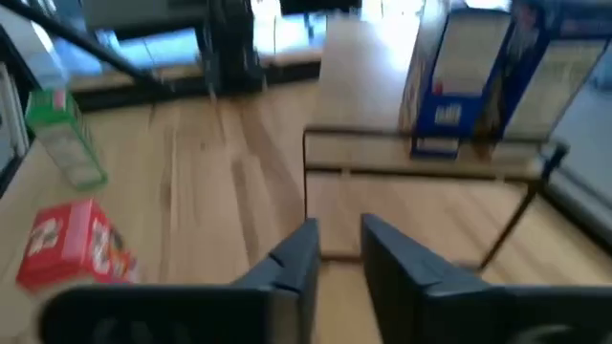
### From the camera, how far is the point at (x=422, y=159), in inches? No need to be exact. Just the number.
11

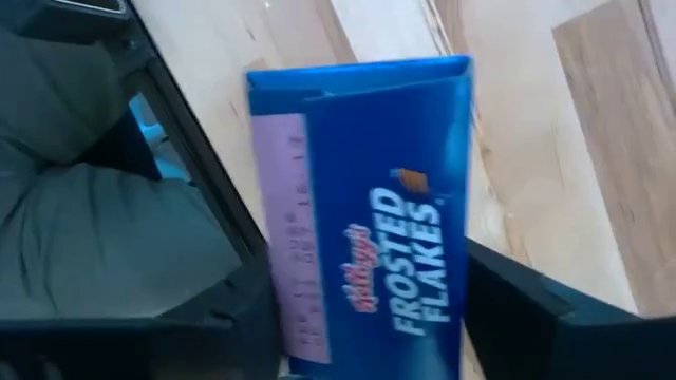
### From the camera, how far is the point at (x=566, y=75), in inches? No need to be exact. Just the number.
6

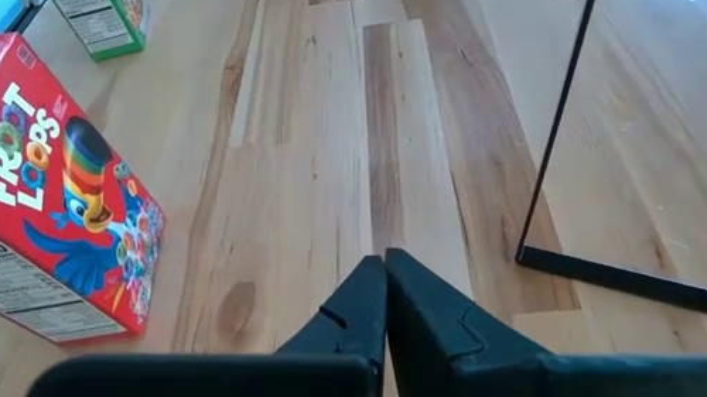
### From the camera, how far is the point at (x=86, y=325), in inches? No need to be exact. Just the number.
8

